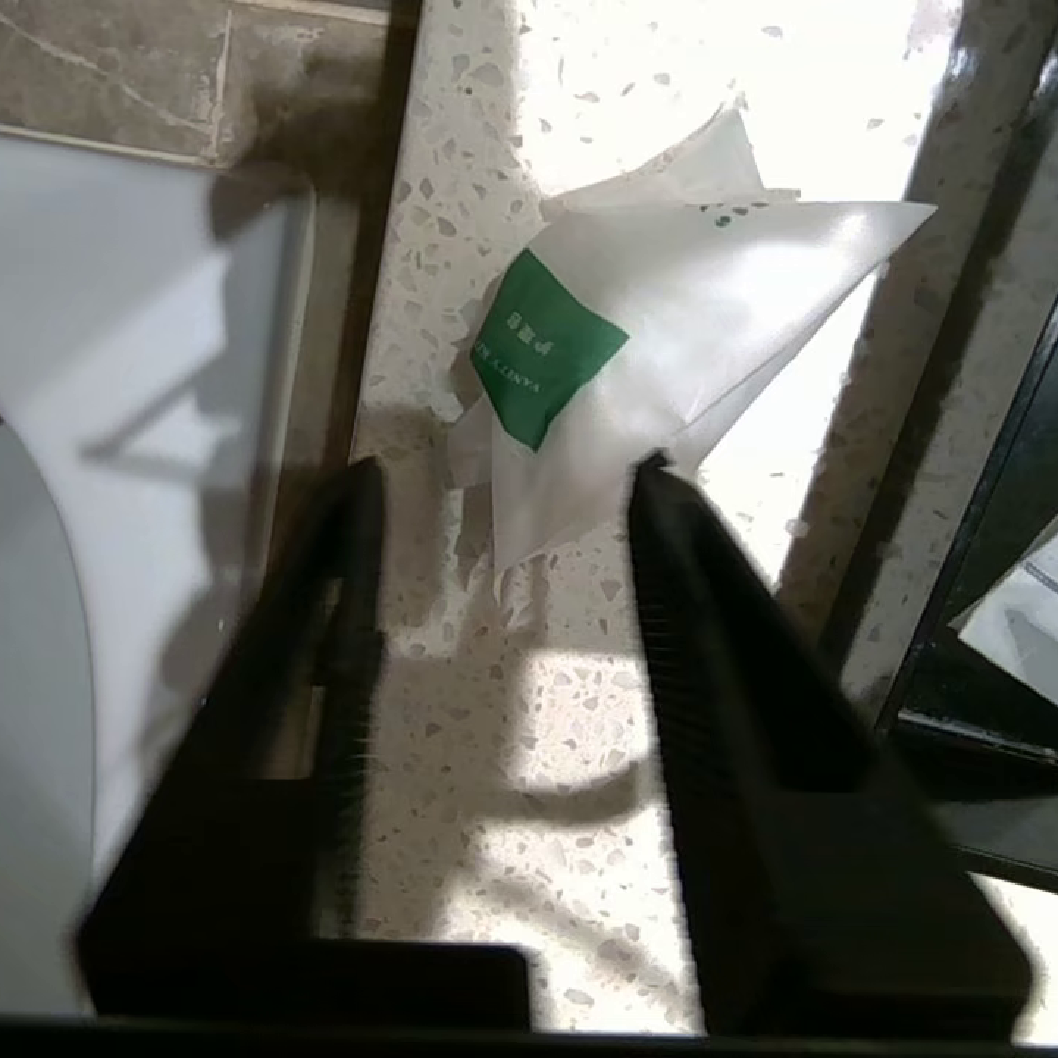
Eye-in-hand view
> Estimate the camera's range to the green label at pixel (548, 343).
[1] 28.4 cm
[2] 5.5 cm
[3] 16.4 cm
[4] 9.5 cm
[3]
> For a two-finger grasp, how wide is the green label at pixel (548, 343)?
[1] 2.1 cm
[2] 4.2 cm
[1]
